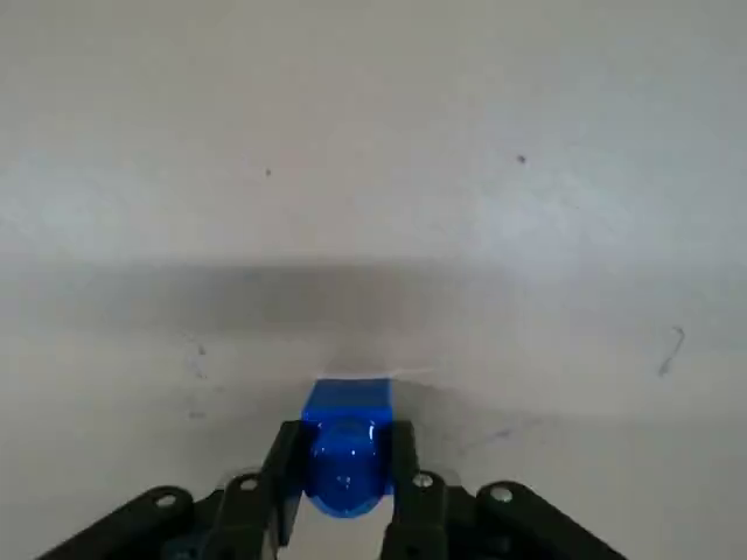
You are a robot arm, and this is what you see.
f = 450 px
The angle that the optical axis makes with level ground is 84°.
